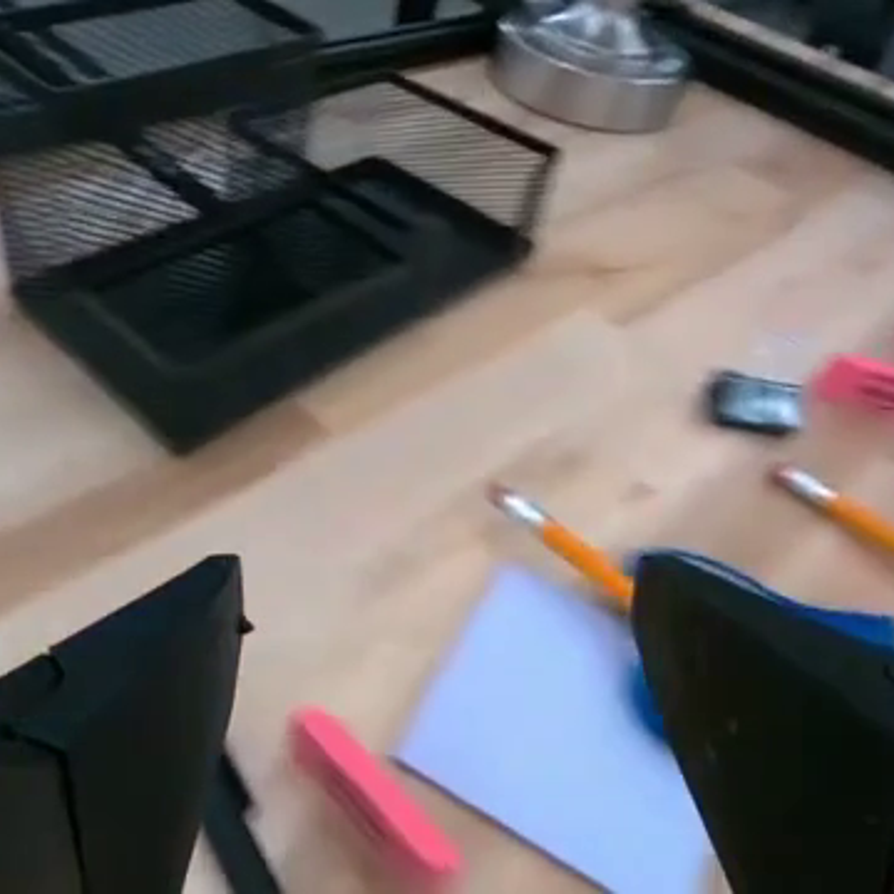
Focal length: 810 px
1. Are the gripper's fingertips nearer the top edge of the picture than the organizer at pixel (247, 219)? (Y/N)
N.
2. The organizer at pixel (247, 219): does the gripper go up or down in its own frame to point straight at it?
up
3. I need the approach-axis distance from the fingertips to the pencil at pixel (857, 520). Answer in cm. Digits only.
16.4
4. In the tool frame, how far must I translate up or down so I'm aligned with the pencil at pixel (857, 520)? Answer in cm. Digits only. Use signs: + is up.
-6.3
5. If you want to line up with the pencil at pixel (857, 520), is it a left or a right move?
right
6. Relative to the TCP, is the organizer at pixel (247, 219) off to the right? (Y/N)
N.
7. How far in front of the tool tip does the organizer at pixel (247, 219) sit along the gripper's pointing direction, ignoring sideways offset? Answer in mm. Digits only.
219
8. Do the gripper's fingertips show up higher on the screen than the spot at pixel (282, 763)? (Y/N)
Y.
